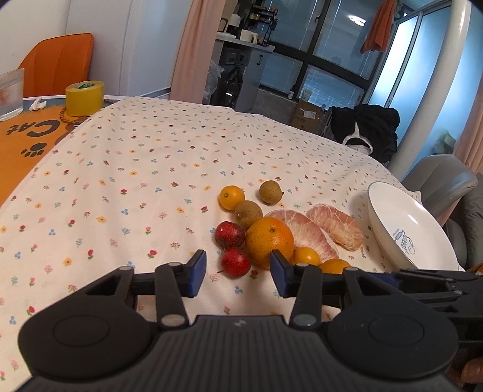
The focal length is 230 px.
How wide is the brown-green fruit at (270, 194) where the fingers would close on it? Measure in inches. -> Approximately 1.0 in.
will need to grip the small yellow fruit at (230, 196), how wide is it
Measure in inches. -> Approximately 1.0 in.
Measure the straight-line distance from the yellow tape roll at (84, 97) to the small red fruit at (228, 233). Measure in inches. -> Approximately 14.1 in.
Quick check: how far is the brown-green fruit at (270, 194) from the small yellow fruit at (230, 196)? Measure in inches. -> Approximately 2.1 in.
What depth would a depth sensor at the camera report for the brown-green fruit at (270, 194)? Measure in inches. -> Approximately 9.7 in.
